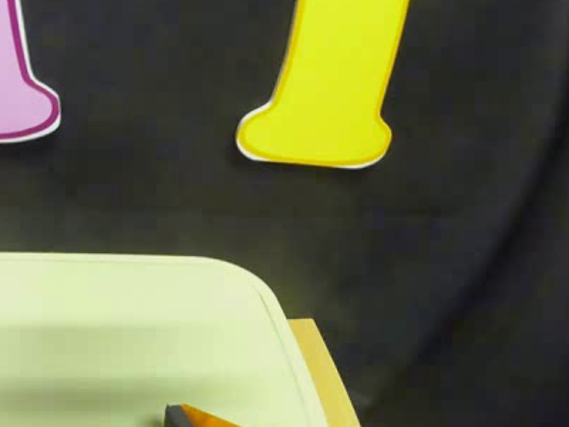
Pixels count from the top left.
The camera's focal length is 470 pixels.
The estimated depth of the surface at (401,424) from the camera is 0.670 m.
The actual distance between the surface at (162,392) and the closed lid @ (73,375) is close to 0.038 m.
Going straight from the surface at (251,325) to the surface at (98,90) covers 0.226 m.
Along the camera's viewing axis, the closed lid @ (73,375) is 0.161 m out.
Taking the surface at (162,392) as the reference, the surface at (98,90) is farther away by 0.146 m.
